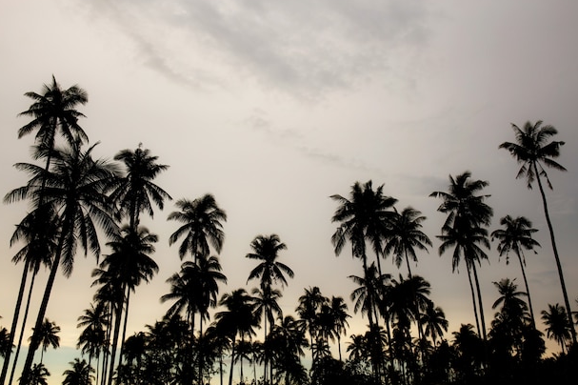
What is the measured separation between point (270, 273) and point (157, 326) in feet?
61.3

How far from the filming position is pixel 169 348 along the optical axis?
42.4m

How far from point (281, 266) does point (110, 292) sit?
796 inches

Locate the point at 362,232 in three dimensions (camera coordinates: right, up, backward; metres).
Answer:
(7.14, -3.86, -36.56)

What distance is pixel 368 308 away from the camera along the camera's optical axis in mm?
35909

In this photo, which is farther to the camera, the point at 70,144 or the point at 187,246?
the point at 187,246

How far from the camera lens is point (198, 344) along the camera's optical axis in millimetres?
53114

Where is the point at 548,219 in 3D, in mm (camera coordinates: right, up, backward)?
(22111, -2327, -32191)

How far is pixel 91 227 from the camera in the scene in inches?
968

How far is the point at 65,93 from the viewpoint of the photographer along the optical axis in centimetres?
2821

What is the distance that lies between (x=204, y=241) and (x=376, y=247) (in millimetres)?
17817

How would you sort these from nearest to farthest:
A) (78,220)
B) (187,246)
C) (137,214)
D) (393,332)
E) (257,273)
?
(78,220), (137,214), (187,246), (257,273), (393,332)

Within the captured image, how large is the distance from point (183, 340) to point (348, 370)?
32840 mm

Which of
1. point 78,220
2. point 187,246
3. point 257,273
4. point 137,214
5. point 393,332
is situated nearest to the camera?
point 78,220

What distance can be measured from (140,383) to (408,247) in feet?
119

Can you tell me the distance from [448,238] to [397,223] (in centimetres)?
546

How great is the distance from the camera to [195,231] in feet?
131

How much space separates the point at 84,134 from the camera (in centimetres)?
2923

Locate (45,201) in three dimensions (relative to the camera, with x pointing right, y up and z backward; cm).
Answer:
(-1558, -59, -2392)

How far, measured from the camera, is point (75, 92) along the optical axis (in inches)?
1118

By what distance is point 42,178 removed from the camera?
78.1 ft

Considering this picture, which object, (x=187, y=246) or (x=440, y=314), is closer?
(x=187, y=246)

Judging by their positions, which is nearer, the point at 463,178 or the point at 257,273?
the point at 463,178
